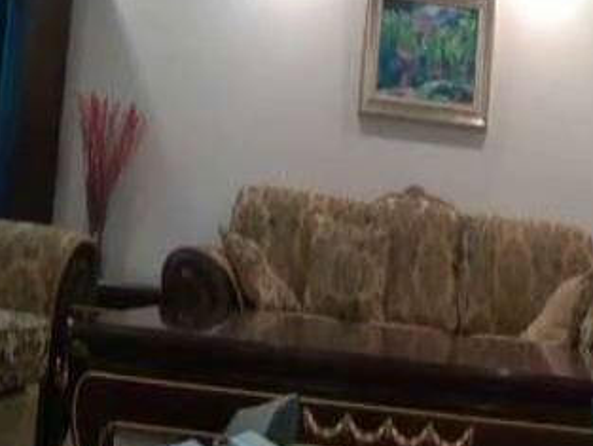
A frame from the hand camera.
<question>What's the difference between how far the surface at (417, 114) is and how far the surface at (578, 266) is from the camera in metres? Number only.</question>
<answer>0.51</answer>
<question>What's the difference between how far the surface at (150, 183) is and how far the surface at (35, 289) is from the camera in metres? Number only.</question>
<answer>1.51</answer>
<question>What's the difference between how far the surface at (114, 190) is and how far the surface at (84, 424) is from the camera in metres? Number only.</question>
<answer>2.19</answer>
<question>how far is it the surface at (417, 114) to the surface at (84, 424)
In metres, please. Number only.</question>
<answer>2.48</answer>
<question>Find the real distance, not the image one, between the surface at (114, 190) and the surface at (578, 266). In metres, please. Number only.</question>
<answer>2.74</answer>
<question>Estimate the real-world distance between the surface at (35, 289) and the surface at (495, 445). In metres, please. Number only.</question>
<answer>1.68</answer>
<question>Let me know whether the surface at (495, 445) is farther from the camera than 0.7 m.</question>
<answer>Yes</answer>
